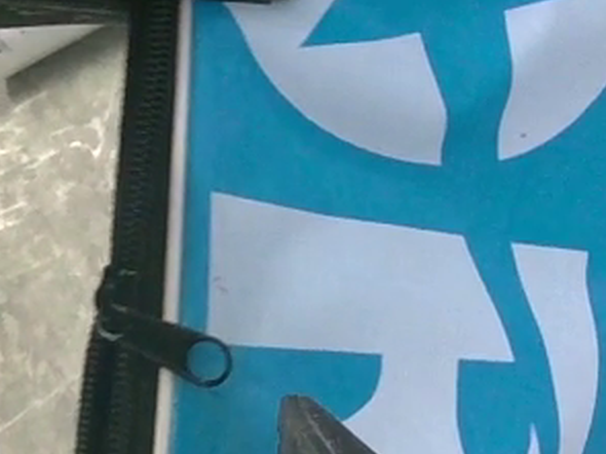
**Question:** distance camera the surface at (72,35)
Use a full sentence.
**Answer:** The depth of the surface at (72,35) is 46.6 centimeters.

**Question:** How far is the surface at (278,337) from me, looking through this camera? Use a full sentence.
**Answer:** The surface at (278,337) sits 16.7 centimeters from the camera.

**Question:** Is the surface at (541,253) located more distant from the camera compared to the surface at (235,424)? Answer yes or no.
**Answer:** Yes

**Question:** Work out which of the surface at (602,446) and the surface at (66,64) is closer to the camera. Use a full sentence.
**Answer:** When the surface at (602,446) and the surface at (66,64) are compared by distance to the camera, the closer is the surface at (602,446).

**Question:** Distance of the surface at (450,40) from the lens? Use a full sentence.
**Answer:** The distance from the camera to the surface at (450,40) is 19.5 centimeters.

